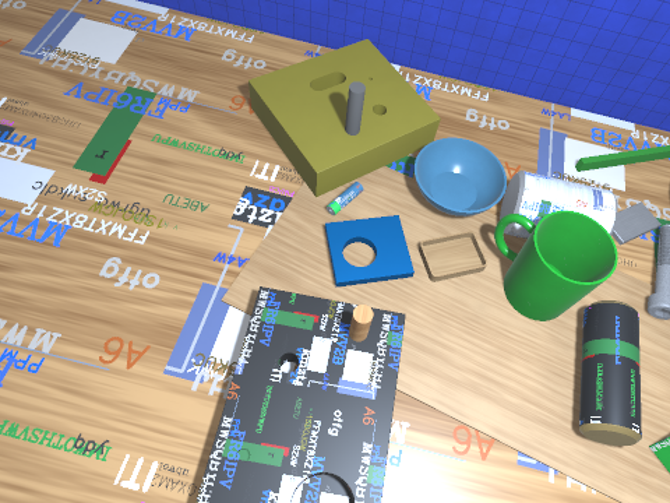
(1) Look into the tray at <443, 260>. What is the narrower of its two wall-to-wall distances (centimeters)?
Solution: 4
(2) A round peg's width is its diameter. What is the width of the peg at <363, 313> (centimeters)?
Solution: 2
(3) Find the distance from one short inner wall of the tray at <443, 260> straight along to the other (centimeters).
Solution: 6
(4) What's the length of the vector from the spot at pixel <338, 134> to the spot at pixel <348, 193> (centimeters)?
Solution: 7
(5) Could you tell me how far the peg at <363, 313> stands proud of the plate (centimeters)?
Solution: 5
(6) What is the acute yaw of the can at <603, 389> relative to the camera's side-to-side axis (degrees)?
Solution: 74
